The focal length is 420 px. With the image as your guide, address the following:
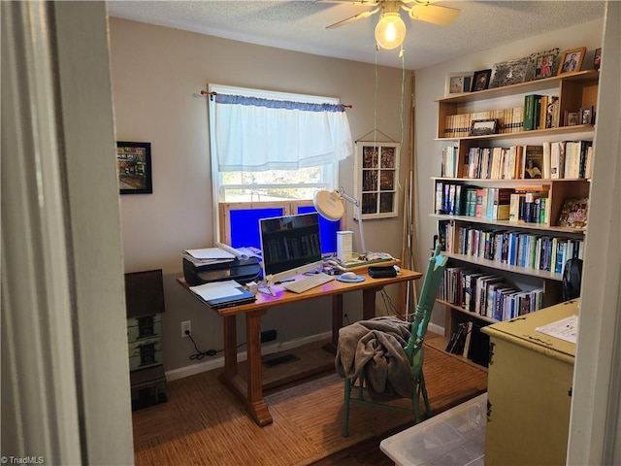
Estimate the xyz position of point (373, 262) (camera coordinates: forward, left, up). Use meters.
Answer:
(3.28, -0.48, -0.23)

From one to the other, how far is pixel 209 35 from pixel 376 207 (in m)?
2.02

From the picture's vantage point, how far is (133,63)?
8.93 feet

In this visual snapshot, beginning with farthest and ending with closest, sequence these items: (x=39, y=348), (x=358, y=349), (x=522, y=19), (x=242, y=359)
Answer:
(x=242, y=359) > (x=522, y=19) > (x=358, y=349) > (x=39, y=348)

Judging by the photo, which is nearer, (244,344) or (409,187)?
(244,344)

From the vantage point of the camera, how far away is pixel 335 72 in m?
3.56

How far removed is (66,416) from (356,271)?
2775mm

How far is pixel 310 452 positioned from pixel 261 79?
255 centimetres

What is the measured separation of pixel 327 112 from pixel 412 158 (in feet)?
3.49

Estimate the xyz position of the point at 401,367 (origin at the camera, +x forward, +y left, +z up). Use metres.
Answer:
(2.21, -0.47, -0.70)

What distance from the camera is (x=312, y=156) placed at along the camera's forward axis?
3.44m

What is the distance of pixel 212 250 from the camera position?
290 centimetres

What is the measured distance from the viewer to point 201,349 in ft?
10.4

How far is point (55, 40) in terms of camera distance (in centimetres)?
41

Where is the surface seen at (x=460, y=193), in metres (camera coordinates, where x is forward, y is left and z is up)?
(3.47, -1.23, 0.32)

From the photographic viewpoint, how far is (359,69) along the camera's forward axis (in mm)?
3693

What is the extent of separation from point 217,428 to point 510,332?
1.84 meters

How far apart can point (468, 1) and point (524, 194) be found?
142 cm

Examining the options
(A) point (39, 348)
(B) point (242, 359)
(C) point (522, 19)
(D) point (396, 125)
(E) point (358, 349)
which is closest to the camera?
(A) point (39, 348)

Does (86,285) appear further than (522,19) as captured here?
No

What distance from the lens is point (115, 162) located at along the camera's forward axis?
1.49ft

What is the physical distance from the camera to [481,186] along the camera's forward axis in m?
3.57

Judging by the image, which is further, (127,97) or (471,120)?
(471,120)
